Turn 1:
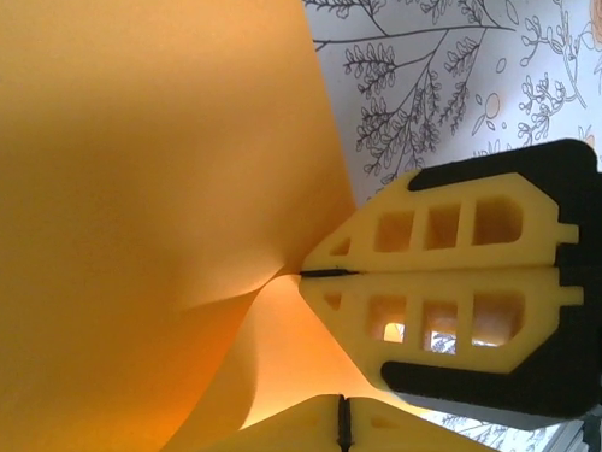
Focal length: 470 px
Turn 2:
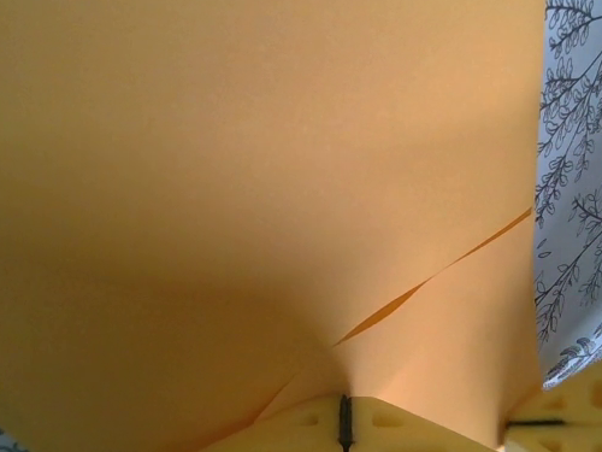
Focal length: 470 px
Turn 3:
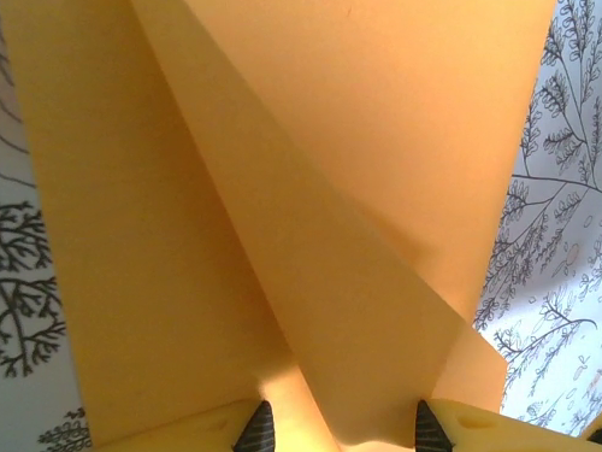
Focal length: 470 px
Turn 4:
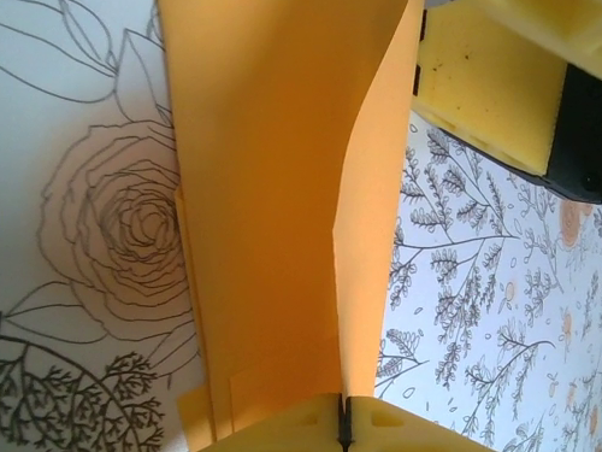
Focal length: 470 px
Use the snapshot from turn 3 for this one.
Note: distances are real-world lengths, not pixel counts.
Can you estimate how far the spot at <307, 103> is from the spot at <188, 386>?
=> About 2.0 inches.
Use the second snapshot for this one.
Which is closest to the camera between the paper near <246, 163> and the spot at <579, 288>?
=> The paper near <246, 163> is nearer.
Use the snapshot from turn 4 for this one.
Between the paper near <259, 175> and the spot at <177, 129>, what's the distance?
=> Just about 0.7 inches.
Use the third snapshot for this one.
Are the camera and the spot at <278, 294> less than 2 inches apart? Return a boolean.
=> False
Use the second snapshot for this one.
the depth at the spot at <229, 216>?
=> Maybe 2.6 inches.
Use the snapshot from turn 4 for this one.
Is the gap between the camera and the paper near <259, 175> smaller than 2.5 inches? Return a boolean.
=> False
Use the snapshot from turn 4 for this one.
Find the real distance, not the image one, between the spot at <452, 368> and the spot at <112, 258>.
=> roughly 5.3 inches
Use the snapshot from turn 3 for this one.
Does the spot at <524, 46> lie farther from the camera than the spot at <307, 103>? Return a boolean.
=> True
